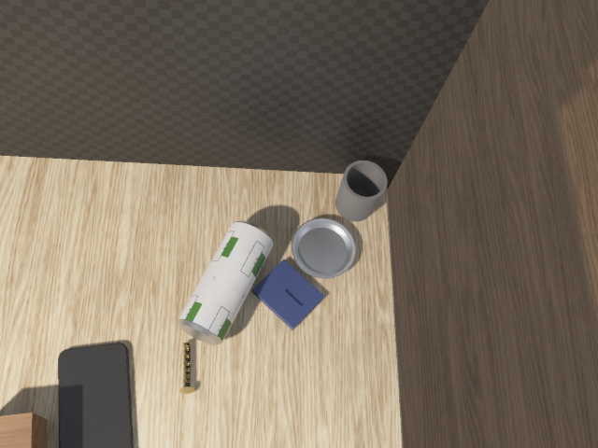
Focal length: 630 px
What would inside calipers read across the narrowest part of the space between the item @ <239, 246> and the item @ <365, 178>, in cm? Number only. 9.7
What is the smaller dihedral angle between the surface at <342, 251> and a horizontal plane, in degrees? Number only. 2
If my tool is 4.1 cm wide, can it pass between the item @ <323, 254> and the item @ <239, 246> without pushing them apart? No.
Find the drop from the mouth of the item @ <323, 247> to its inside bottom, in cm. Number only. 0.9
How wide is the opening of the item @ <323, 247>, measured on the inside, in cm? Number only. 7.4
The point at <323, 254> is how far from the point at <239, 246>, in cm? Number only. 11.3
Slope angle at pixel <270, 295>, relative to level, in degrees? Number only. 0
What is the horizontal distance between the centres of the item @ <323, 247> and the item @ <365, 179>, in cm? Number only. 7.6
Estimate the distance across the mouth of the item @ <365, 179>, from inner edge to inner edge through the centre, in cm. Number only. 4.3
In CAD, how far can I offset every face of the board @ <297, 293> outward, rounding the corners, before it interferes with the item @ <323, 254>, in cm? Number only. 0.5
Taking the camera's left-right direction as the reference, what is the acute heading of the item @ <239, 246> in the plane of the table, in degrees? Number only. 65
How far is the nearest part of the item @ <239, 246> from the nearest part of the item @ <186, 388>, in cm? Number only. 0.7
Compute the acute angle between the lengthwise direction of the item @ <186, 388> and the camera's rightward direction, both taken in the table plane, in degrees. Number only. 86
